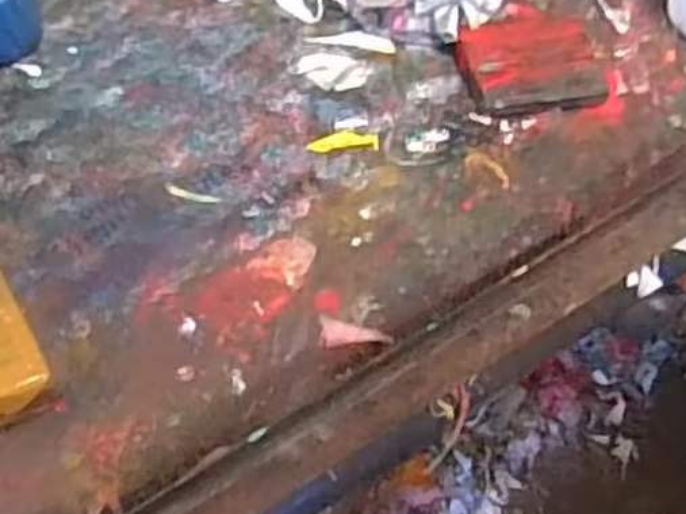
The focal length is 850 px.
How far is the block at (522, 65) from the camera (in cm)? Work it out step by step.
Edges: (462, 78), (606, 60)
Real size ≈ 12.9 cm
Size in the image = √((606 − 462)² + (78 − 60)²) = 145 px
Depth = focal length × real size ÷ size in the image = 850 × 12.9 ÷ 145 = 75.6 cm
